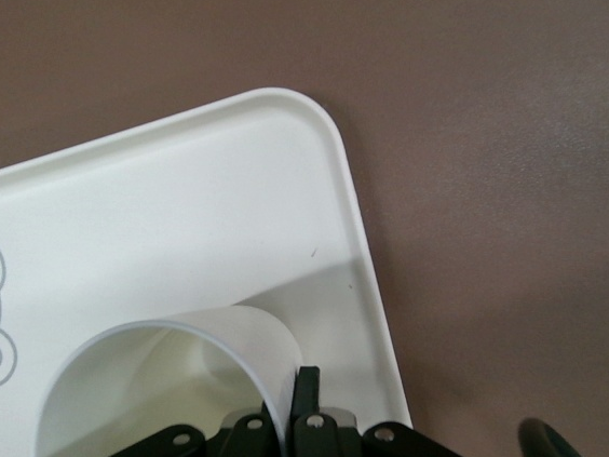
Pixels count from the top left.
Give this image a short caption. Gripper with white cup over white tray
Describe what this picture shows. A black gripper is at the rim of a white cup tipped on its side over a white tray with rounded corners, which sits on a plain brown surface.
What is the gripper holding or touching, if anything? The black gripper appears to be holding a white cup by its rim.
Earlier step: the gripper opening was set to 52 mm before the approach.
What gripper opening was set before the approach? 52 mm
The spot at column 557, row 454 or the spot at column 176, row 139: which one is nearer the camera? the spot at column 557, row 454
